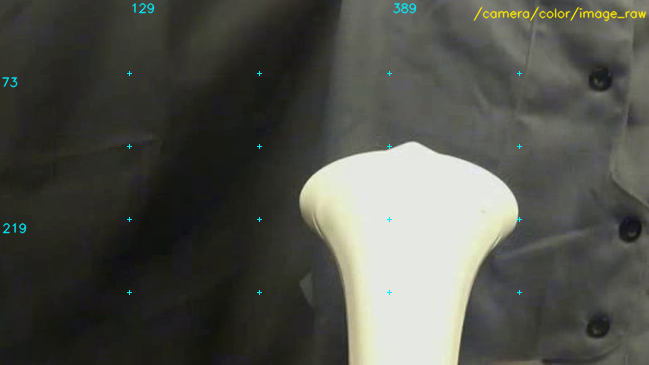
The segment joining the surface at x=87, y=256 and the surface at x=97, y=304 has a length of 11.5 cm.
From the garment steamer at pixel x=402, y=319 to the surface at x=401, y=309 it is 0.4 cm.
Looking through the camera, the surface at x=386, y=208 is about 15.0 cm away.
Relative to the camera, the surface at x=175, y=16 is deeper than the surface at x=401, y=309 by 50.7 cm.
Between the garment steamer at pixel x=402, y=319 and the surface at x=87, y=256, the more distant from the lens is the surface at x=87, y=256.
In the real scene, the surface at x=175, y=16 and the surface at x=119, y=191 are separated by 35.2 cm, point to point.
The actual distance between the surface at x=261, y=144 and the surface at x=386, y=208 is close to 74.7 cm.
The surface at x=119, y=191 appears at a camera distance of 63.9 cm.
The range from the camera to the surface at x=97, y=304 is 66.2 cm.
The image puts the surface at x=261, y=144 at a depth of 87.2 cm.
